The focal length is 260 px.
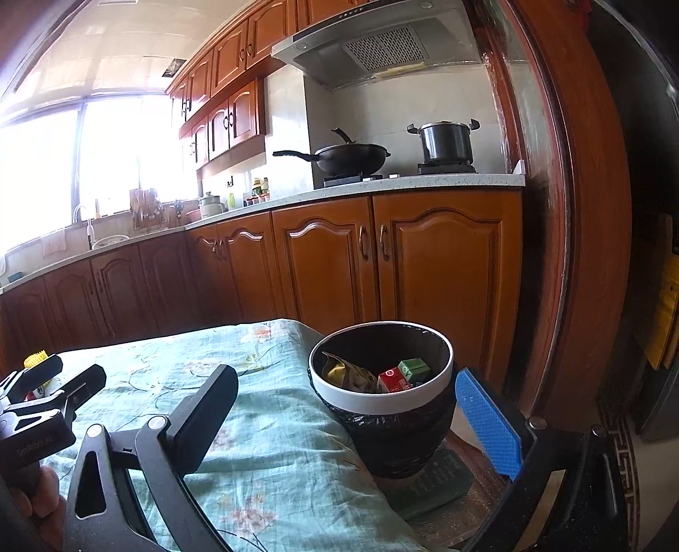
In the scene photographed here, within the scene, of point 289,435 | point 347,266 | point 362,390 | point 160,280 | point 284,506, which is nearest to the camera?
point 284,506

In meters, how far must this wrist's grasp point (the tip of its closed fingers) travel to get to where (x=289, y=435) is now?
0.163

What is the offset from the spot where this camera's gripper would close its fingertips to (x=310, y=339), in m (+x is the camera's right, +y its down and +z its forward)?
(-0.072, 0.060, 0.385)

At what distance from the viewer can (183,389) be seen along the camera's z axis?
1.028ft

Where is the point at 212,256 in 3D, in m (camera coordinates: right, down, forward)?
(-0.723, -0.189, 1.285)

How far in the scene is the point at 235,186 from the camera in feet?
5.863

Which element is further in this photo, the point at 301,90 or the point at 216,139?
the point at 216,139

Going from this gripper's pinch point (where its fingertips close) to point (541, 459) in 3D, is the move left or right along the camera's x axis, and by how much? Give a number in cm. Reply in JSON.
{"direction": "right", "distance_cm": 5.3}

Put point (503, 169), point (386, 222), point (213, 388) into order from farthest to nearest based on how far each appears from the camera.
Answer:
point (503, 169) > point (386, 222) > point (213, 388)

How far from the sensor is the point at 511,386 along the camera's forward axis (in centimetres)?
77.6

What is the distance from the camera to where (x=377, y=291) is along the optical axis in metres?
0.846

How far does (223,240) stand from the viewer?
1197 mm

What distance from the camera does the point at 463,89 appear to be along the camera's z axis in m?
0.897

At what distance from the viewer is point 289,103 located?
1.088m

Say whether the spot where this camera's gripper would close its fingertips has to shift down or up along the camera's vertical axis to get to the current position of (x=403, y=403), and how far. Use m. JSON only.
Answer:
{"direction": "down", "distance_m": 0.081}

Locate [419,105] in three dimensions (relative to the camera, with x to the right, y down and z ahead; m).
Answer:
(0.363, -0.923, 1.032)

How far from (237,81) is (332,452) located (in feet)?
5.732

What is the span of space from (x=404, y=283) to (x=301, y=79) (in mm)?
1159

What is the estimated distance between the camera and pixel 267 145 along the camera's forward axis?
1.238 meters

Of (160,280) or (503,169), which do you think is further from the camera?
(160,280)

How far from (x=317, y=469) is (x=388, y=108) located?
1454 millimetres

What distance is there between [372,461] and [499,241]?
0.611 meters

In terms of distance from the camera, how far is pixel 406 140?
3.713 feet

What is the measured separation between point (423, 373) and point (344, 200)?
60.4 cm

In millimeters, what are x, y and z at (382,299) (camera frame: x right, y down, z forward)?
(118, 29, 849)

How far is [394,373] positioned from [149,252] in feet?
4.984

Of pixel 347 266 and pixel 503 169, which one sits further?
pixel 503 169
